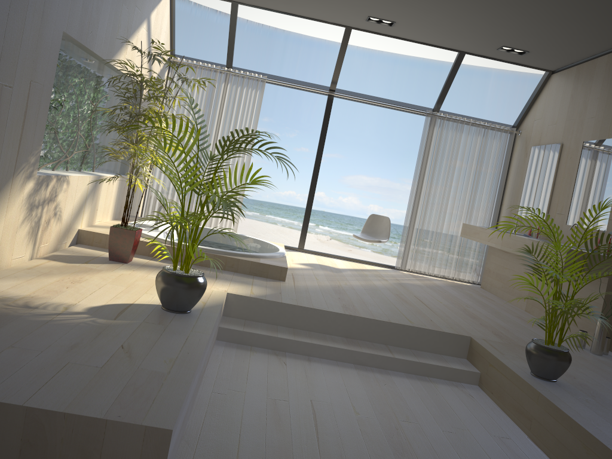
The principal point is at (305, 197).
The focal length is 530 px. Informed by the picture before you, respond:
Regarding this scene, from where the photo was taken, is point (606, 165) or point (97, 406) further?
point (606, 165)

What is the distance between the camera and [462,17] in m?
5.14

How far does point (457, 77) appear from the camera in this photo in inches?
657

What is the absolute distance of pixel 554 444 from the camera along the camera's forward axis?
8.85 feet

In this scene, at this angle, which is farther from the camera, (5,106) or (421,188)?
(421,188)

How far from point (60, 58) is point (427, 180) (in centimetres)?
457

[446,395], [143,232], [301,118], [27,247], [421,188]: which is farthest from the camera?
[301,118]

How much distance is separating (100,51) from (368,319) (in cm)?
296

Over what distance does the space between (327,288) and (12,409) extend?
126 inches

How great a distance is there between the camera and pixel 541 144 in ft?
20.5

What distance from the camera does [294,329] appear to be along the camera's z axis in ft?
12.5

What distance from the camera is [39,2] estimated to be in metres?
3.11

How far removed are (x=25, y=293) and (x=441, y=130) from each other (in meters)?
5.28

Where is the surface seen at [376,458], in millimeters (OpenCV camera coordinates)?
(313, 1165, 2362)

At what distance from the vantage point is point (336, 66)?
21.4ft

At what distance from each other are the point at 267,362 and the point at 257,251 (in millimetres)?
2698

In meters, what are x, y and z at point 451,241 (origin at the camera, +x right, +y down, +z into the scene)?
(1.88, 0.57, 6.83)

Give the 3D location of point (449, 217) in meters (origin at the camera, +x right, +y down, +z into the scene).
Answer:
(1.85, 0.26, 6.84)

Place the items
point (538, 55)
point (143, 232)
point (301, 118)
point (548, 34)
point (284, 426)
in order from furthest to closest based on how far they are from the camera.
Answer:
point (301, 118) > point (538, 55) > point (548, 34) > point (143, 232) > point (284, 426)

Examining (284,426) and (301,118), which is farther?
(301,118)

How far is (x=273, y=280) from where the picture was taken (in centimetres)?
462

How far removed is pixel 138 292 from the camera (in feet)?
11.0

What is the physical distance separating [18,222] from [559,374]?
346 centimetres
